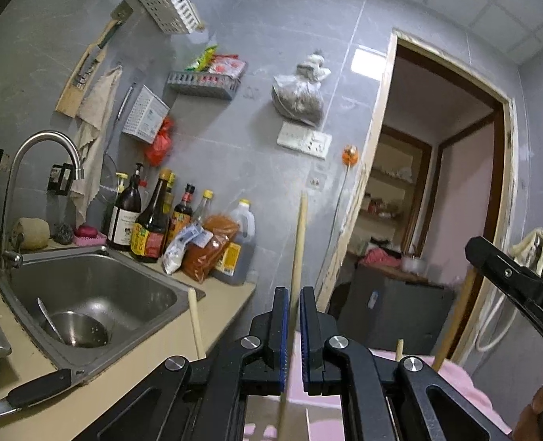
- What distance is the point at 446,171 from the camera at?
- The camera is 159.5 cm from the point at 446,171.
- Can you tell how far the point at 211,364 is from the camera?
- Roughly 7.0 cm.
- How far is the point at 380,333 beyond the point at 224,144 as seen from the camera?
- That's about 25.6 cm.
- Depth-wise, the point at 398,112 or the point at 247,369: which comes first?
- That's the point at 247,369.
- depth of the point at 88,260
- It's about 50.4 cm away.
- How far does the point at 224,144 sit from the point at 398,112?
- They're about 186.6 cm apart.
